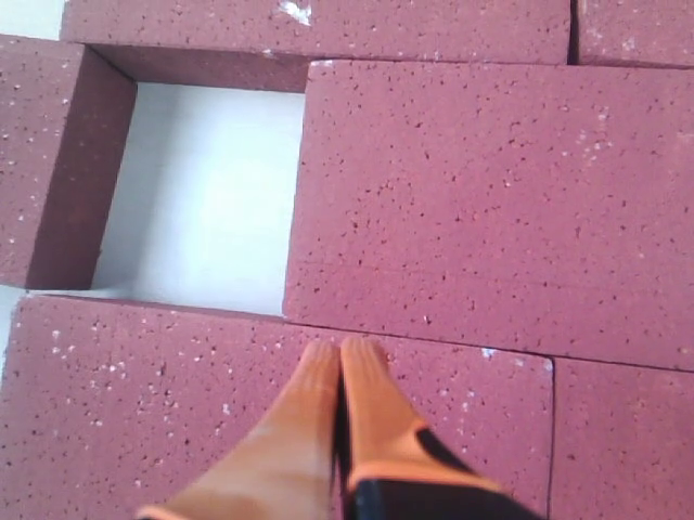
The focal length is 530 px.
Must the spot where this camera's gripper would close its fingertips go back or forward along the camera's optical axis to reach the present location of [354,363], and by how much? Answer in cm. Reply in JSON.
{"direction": "back", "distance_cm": 1.9}

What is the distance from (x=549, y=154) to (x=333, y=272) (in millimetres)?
101

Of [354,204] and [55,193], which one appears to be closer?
[354,204]

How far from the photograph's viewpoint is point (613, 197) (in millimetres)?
214

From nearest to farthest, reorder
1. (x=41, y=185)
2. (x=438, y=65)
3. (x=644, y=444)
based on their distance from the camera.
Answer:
(x=644, y=444), (x=438, y=65), (x=41, y=185)

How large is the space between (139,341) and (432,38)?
0.184m

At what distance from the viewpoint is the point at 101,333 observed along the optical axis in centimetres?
23.9

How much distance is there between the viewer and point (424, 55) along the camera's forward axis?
23.3 centimetres

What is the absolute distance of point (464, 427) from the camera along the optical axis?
21.1cm

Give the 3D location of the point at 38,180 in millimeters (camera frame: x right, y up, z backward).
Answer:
(-144, 27, -254)

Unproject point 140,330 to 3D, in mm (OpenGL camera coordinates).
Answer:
(-90, -41, -236)

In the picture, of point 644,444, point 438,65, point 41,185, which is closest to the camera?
point 644,444

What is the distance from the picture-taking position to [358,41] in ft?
0.783

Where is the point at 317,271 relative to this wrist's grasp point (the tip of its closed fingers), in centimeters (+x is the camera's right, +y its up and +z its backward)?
(-1.1, 1.7, -10.8)

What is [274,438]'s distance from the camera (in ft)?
0.252

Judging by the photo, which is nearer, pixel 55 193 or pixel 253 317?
pixel 253 317

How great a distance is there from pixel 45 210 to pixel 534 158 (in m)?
0.221

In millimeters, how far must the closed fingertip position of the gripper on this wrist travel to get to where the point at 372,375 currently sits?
25

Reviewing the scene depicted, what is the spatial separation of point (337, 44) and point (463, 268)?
0.113m

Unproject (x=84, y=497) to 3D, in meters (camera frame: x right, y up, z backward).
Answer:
(-0.112, -0.112, -0.232)

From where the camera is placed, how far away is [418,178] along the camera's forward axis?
226 millimetres

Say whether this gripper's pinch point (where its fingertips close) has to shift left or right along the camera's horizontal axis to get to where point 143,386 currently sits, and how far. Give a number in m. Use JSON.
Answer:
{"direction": "left", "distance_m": 0.086}

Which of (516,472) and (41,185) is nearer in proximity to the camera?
(516,472)

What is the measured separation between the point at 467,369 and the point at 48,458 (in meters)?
0.186

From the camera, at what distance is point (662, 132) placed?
21.4cm

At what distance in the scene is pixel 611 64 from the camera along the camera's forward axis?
22.2 centimetres

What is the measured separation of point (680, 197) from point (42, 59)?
11.43 inches
